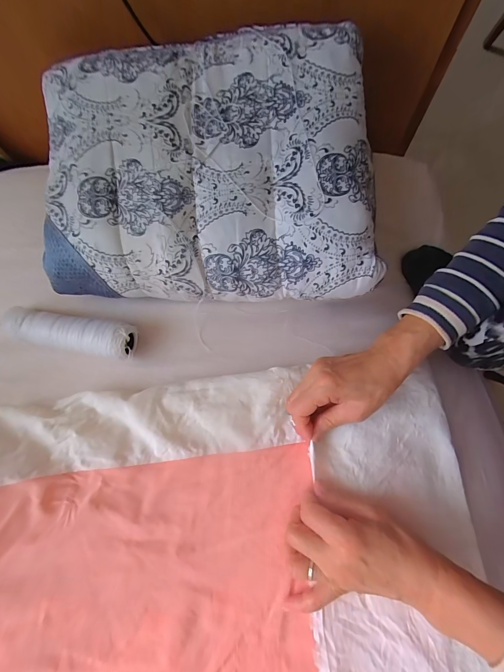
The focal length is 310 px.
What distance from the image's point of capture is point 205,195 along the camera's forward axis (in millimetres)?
294

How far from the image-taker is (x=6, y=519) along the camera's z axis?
0.293 meters

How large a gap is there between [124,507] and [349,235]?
33.5 centimetres

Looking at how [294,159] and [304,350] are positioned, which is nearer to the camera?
[294,159]

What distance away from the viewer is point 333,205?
0.277 m

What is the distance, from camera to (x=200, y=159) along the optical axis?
0.967 feet

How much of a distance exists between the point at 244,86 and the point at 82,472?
0.413 m

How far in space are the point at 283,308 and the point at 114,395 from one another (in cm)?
21.0

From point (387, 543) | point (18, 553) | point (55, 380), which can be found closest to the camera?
point (387, 543)

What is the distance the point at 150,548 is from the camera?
0.950 ft

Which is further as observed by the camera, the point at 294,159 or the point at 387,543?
the point at 294,159

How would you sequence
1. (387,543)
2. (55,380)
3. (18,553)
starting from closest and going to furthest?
(387,543) → (18,553) → (55,380)

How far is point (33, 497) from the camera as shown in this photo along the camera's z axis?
29.5 centimetres

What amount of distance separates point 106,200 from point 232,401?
236 mm

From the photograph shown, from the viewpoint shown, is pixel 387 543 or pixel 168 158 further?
pixel 168 158

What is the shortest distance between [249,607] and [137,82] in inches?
20.01

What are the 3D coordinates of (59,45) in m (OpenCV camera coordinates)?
(-0.218, -0.330, 0.350)

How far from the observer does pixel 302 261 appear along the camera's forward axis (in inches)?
11.37

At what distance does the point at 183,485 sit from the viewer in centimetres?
30.9

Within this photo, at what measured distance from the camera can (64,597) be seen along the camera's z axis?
0.273m

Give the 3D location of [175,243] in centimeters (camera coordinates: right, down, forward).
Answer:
(-7.3, -8.8, 29.2)

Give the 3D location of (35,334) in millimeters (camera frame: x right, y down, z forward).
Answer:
(-239, -2, 339)

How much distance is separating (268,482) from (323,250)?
0.759 ft
